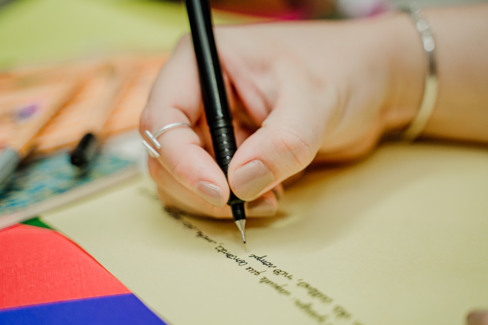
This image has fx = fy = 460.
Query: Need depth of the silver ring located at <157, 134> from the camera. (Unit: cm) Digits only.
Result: 17.4
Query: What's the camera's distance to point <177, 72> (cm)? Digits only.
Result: 19.0
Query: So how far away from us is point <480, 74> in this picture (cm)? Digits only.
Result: 20.8
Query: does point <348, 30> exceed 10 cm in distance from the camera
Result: yes
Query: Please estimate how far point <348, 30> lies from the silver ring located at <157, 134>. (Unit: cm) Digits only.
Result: 10.6
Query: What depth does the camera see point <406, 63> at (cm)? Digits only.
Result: 21.6
